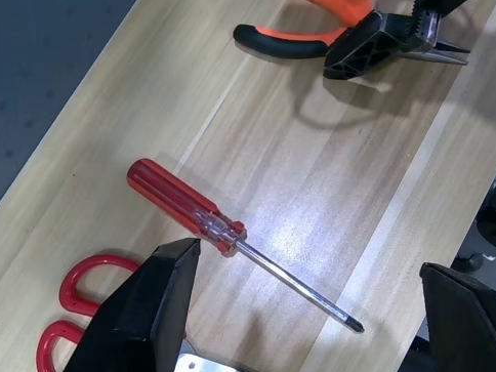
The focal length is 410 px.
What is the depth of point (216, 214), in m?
0.265
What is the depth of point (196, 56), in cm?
30.4
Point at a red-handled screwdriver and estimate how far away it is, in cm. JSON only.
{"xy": [192, 209], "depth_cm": 26.3}
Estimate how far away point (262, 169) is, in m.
0.279
